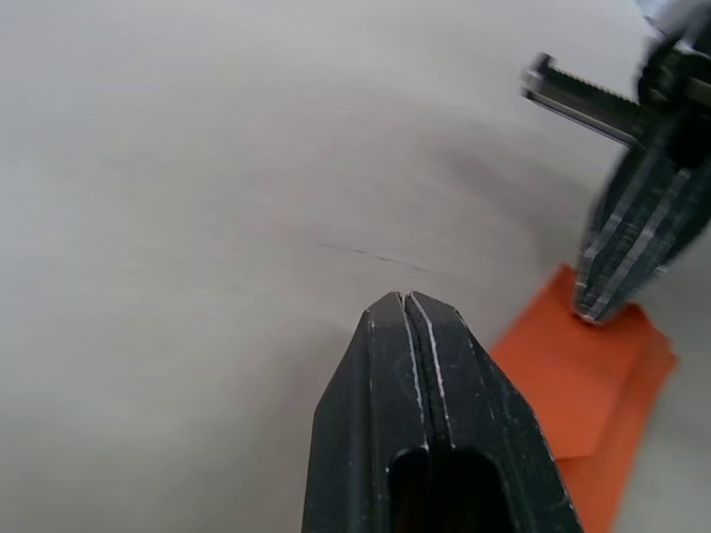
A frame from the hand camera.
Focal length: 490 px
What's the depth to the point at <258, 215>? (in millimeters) 133 millimeters.
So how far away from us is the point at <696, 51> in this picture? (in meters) 0.141 meters.
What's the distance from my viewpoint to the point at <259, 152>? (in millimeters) 153 millimeters.
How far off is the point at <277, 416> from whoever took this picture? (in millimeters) 94 millimeters.
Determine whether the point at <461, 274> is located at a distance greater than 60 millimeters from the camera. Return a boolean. True
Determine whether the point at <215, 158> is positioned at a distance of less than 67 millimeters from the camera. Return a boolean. False
